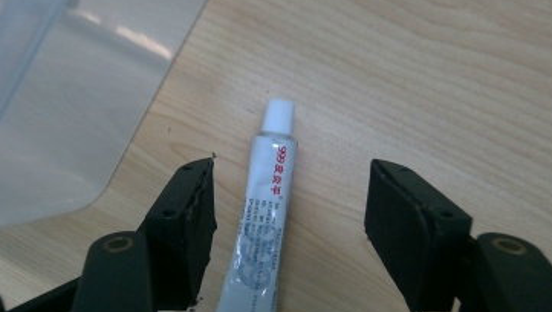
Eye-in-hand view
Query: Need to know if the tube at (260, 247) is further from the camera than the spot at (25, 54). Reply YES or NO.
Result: YES.
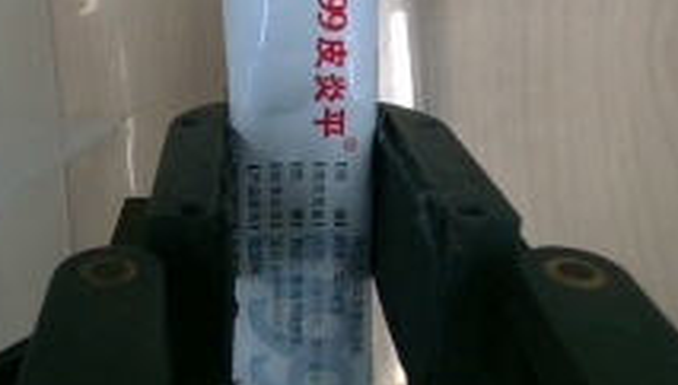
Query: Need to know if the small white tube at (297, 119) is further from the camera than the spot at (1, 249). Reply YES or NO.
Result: NO.
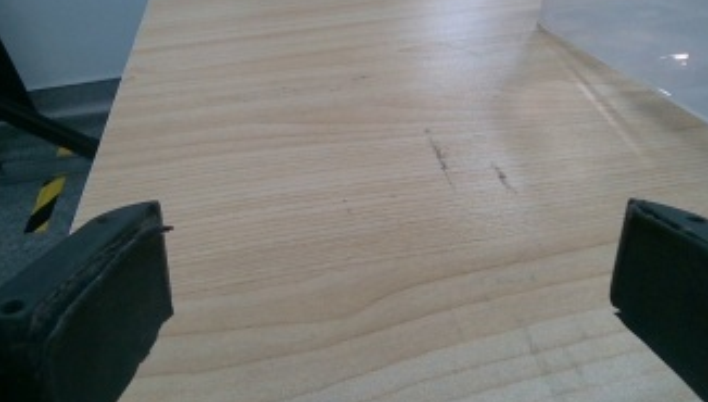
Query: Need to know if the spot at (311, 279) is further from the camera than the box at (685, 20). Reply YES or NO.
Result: NO.
